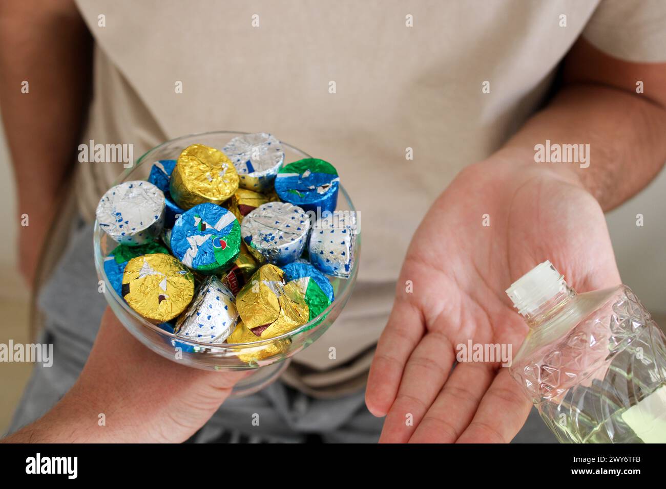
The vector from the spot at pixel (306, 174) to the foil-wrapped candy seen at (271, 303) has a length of 81 mm.
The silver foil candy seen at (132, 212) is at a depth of 357 mm.
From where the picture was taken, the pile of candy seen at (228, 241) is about 350 mm away.
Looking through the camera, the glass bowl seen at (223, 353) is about 340 mm away.
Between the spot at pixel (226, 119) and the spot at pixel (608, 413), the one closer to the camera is the spot at pixel (608, 413).
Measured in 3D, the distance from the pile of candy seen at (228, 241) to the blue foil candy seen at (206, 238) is 10 mm.
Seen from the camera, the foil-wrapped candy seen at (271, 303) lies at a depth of 334 mm.
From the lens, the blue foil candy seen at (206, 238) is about 346 mm away.
